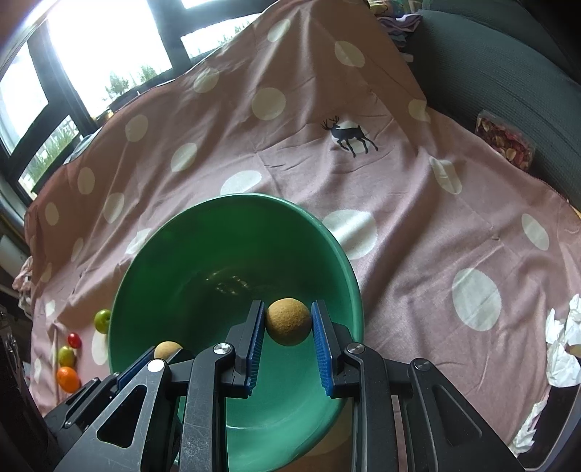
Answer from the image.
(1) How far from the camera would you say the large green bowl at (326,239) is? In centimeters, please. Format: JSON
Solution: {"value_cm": 13.8}
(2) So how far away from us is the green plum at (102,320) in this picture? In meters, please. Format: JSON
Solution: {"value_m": 0.216}
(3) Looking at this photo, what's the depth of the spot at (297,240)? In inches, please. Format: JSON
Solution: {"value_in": 6.8}
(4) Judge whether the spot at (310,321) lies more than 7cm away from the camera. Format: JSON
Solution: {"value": true}
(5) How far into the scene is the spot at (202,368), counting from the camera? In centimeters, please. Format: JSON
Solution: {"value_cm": 6.5}
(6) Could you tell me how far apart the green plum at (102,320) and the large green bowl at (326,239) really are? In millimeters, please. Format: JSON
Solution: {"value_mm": 309}
